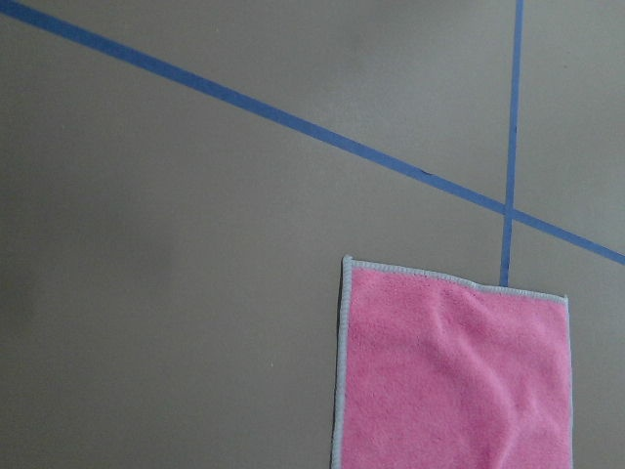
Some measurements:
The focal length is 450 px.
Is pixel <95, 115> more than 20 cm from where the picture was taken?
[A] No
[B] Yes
B
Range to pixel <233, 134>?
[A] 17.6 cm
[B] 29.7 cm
B
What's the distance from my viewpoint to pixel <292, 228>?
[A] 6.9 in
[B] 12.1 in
B
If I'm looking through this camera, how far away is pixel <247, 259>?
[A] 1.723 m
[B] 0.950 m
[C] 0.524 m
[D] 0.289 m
D
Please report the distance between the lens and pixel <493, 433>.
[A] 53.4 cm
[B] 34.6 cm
B
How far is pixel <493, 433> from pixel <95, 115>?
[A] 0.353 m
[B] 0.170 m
A
